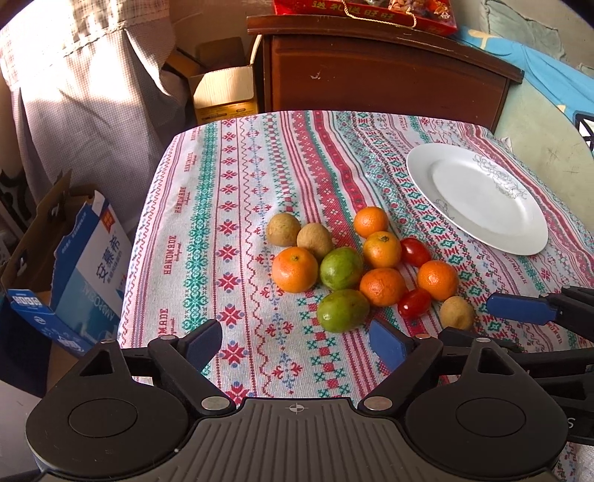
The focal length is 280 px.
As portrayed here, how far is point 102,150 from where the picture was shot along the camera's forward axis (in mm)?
381

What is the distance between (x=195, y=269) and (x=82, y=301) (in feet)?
0.954

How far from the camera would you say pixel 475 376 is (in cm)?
6.4

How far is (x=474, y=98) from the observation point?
36.8cm

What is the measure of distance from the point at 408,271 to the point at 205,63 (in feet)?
2.508

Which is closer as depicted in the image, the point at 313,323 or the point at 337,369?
the point at 337,369

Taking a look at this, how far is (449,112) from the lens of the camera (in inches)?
15.49

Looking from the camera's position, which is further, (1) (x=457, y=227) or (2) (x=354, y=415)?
(1) (x=457, y=227)

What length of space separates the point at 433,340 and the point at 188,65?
69.5cm

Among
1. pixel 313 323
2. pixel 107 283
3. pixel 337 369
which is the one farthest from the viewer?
pixel 107 283

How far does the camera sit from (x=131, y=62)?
1.010ft

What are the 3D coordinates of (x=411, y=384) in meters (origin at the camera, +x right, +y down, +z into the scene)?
(0.031, 0.036, 0.066)

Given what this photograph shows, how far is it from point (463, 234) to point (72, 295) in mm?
509

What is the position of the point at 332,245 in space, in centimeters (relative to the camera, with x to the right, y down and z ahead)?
(2.5, -0.8, 20.5)

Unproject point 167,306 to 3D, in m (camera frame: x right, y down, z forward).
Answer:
(-0.096, 0.037, 0.185)

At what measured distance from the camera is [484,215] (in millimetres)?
255

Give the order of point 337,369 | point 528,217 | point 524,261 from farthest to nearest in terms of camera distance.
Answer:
point 528,217 → point 524,261 → point 337,369

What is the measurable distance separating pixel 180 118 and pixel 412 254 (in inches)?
19.46

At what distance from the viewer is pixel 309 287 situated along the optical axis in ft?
0.623

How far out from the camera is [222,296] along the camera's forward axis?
7.61 inches

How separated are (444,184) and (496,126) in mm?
326

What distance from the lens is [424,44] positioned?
0.287m
